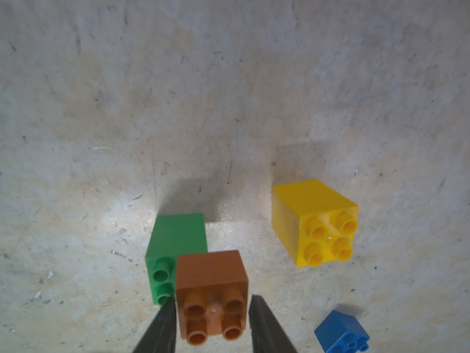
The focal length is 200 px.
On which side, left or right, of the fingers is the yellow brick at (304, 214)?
right

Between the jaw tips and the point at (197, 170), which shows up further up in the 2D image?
the point at (197, 170)

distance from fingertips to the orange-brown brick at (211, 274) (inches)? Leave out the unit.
0.7

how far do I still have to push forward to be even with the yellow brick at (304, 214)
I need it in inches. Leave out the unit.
0.9

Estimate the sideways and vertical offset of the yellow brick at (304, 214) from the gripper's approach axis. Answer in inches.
right 1.8, then up 1.2

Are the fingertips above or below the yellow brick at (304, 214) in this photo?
below

